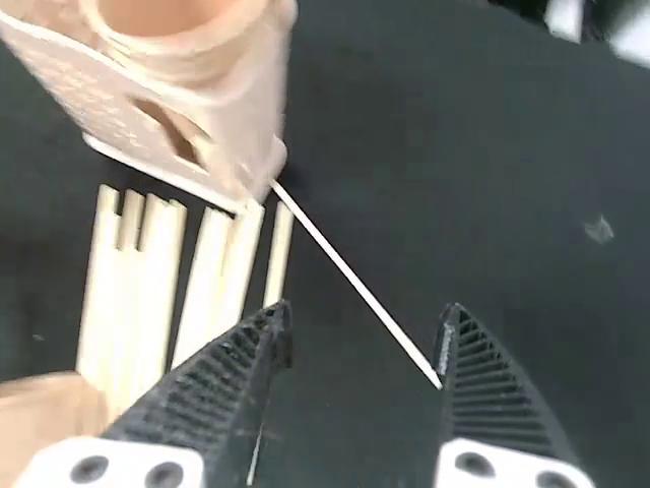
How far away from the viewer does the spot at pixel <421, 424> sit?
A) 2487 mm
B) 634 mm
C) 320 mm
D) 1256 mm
C)

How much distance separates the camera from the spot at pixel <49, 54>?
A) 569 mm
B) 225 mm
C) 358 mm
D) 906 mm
B)

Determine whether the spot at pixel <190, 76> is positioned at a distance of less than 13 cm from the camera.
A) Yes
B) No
B)

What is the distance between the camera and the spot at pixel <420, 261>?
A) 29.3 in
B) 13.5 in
B)

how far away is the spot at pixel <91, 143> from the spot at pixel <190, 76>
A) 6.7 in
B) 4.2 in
A)

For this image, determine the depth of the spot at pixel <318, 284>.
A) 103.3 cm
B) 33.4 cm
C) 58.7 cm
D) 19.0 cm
B)

